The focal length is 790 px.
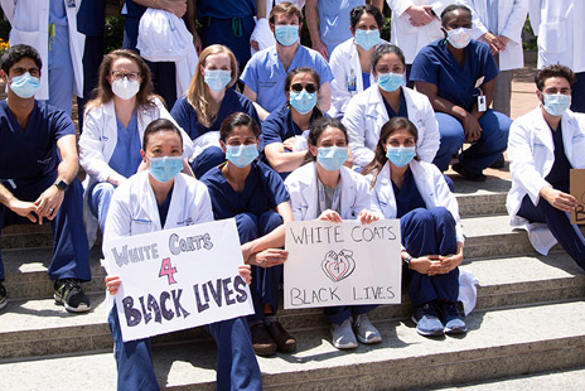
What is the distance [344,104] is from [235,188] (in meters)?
1.98

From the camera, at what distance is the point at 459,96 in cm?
669

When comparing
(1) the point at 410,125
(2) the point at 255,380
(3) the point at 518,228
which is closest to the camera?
(2) the point at 255,380

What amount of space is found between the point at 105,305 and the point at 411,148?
2157 millimetres

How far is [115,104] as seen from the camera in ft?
18.0

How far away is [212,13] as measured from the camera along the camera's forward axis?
22.5 feet

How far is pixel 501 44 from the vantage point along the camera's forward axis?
279 inches

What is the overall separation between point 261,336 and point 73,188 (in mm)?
1500

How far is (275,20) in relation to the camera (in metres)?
6.11

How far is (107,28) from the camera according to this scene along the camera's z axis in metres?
20.5

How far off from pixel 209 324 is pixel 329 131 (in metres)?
1.36

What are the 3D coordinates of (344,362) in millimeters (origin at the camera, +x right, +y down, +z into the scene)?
(296, 943, 4558)

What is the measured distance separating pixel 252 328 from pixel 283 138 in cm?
153

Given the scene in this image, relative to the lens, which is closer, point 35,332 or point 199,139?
point 35,332

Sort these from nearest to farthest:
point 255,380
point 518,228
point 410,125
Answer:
point 255,380 < point 410,125 < point 518,228

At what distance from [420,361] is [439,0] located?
12.7ft

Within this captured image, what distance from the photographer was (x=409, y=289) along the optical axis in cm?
514

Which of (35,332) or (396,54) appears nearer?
(35,332)

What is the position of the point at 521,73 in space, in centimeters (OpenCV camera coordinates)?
(584, -311, 2018)

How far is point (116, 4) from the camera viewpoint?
79.2 feet

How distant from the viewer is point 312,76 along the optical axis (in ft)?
18.1

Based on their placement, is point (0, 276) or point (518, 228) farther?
point (518, 228)

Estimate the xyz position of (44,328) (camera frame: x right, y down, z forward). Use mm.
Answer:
(-1436, 769, 4619)
